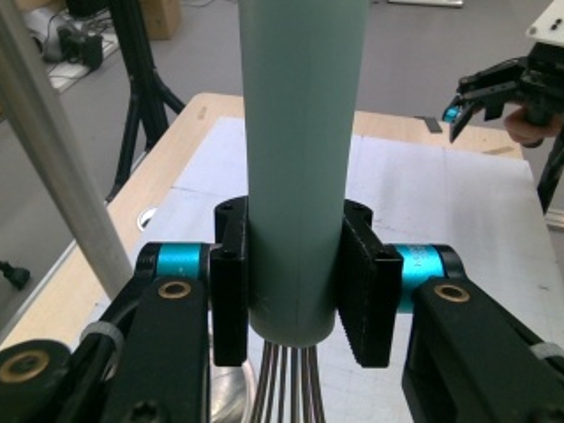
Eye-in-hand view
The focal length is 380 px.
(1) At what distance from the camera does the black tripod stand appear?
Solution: 1.439m
